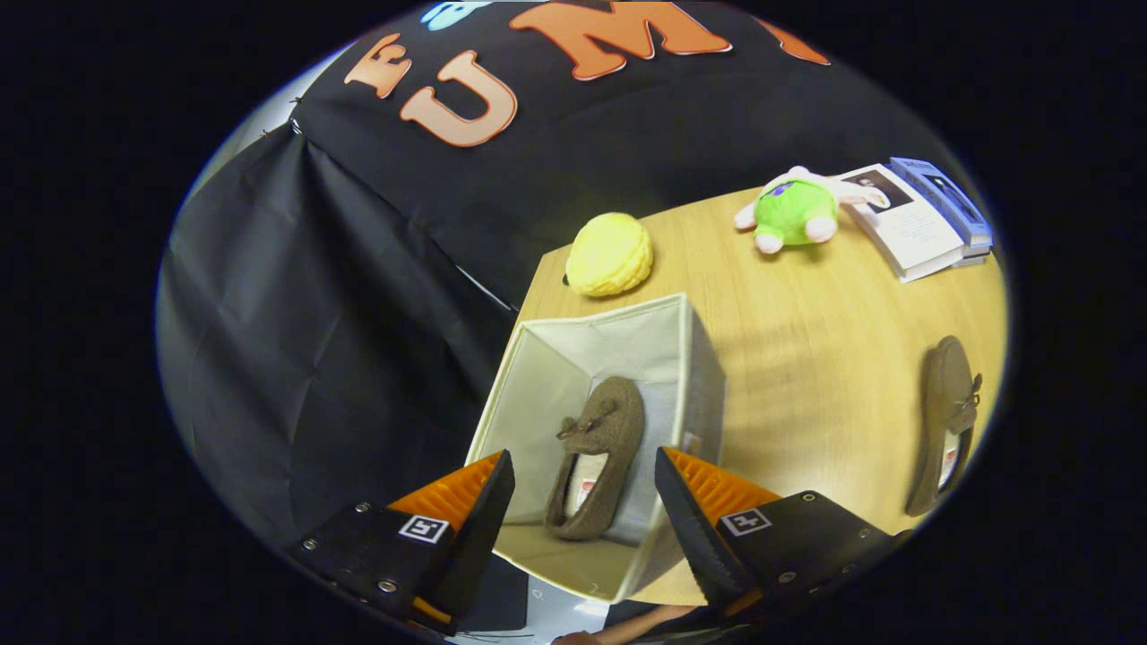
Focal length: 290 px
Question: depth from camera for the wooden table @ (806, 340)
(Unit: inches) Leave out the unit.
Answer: 10.9

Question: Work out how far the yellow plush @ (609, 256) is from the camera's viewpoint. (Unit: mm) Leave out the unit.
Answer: 444

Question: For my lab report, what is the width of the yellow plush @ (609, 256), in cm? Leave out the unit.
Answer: 15.0

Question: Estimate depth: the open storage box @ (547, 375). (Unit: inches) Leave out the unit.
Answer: 12.3

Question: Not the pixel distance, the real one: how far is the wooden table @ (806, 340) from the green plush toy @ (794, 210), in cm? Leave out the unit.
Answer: 18.7

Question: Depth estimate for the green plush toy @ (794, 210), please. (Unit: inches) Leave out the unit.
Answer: 10.4

